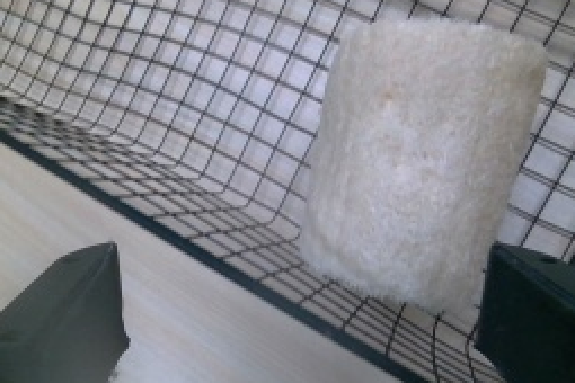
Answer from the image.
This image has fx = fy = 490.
gripper aperture needed for the cream sponge roll?
5.8 cm.
